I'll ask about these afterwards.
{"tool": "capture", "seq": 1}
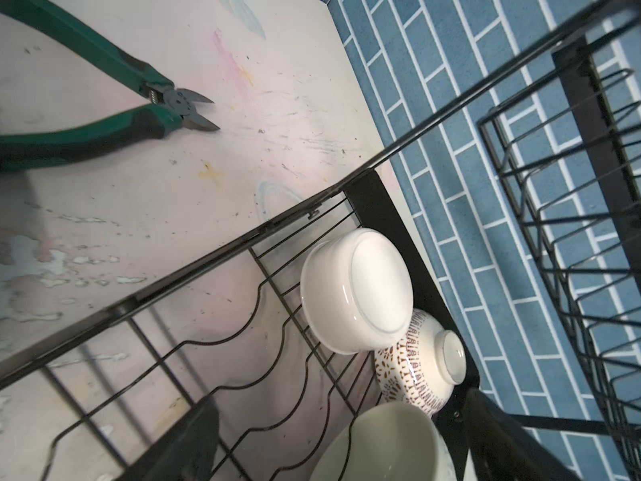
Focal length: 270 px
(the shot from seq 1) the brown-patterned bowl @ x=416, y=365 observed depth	9.9 inches
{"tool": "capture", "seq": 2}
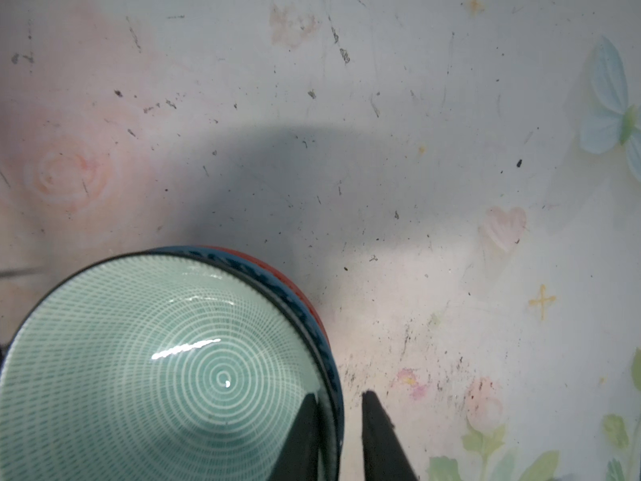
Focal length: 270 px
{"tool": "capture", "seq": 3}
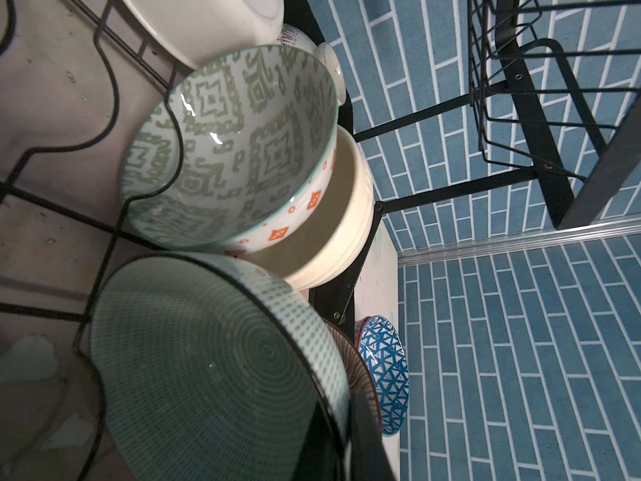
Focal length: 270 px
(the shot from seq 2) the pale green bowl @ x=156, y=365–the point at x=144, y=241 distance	2.9 inches
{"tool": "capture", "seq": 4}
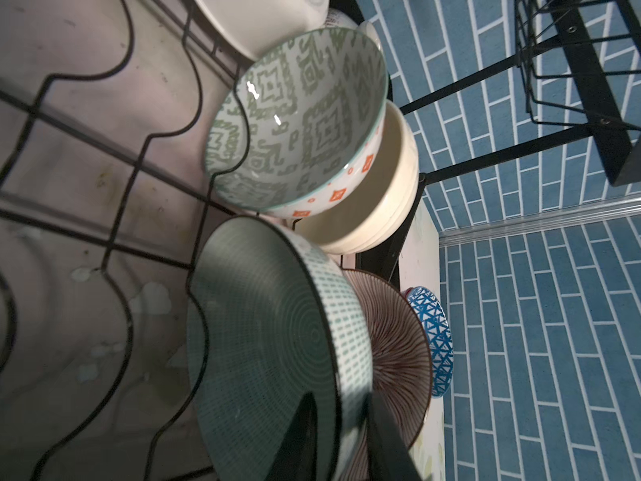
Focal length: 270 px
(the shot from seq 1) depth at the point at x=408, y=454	7.0 inches
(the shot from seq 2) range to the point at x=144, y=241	6.5 inches
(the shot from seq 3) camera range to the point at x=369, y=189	6.6 inches
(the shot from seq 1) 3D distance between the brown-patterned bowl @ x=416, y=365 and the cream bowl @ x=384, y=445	2.9 inches
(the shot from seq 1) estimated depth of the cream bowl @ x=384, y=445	8.1 inches
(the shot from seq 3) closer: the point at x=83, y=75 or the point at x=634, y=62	the point at x=83, y=75
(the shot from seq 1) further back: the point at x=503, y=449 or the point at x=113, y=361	the point at x=113, y=361
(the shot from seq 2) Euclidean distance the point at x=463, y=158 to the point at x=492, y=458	8.7 inches
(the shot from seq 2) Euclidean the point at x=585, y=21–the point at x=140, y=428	14.7 inches
